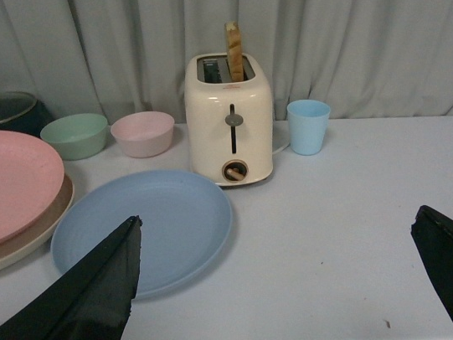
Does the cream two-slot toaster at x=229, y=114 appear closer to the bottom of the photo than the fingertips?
No
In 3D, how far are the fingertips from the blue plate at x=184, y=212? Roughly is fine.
16 inches
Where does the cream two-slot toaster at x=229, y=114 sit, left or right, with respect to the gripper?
Left
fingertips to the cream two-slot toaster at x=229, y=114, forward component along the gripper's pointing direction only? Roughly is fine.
14 inches
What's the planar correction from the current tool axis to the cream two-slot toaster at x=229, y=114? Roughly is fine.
1 inch to the left / 5 inches down
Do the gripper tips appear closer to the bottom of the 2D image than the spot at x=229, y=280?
No
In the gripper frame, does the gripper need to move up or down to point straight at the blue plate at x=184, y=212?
Down
